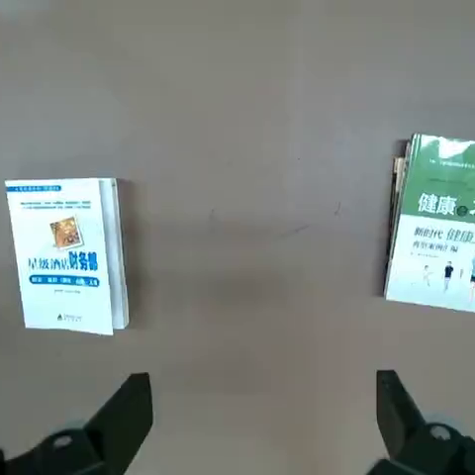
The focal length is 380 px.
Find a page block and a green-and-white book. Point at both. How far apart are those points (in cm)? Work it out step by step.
Page block: pixel (116, 252), depth ~ 60.2 cm
Green-and-white book: pixel (461, 222), depth ~ 53.7 cm
Difference in the image plane ~ 51.7 cm
Depth difference = 60.2 - 53.7 = 6.5 cm
Total distance = sqrt(difference in the image plane**2 + depth difference**2) = sqrt(51.7**2 + 6.5**2) = 52.1 cm
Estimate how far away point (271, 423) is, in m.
0.641
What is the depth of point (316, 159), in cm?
57.3
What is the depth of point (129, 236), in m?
0.607
